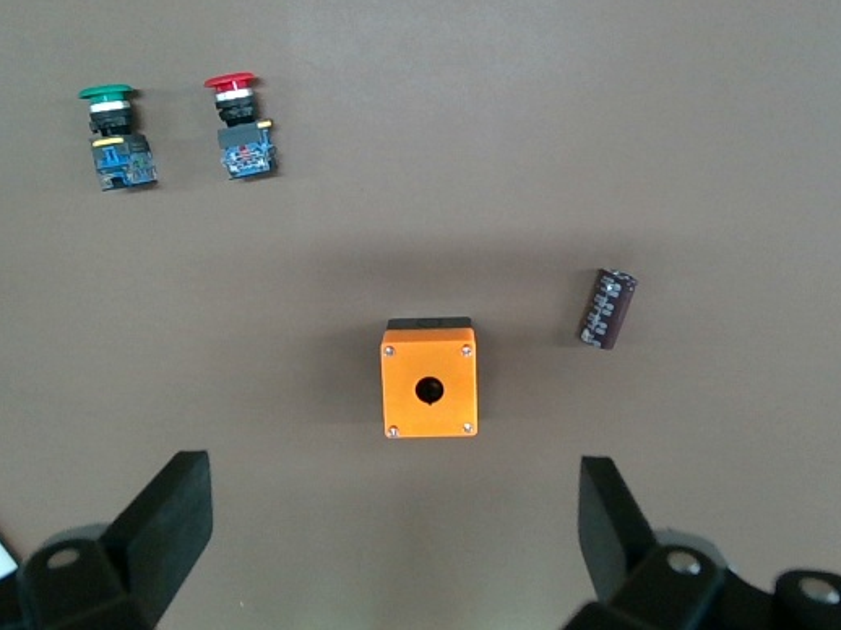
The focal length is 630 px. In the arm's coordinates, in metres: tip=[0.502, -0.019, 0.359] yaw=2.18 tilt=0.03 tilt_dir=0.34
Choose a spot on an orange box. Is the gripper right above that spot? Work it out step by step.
Orange box: at (429, 354)
Going straight down, the gripper lands at: (428, 250)
Error right in the picture ≈ 0.001 m
Error up in the picture ≈ -0.072 m
Picture right, in the arm's axes = (cos(yaw), sin(yaw)) = (cos(2.18), sin(2.18)) = (-0.572, 0.820)
Picture up, in the arm's axes = (-sin(yaw), cos(yaw)) = (-0.820, -0.572)
Move = error right · picture right + error up · picture up = 0.001 · (-0.572, 0.820) + (-0.072) · (-0.820, -0.572) = (0.058, 0.042) m
Target = tip + move = (0.502, -0.019) + (0.058, 0.042) = (0.560, 0.023) m
Distance to move = √(0.058² + 0.042²) = 0.072 m
Lined up (within 0.02 m)? 0.072 ≥ 0.02, so no
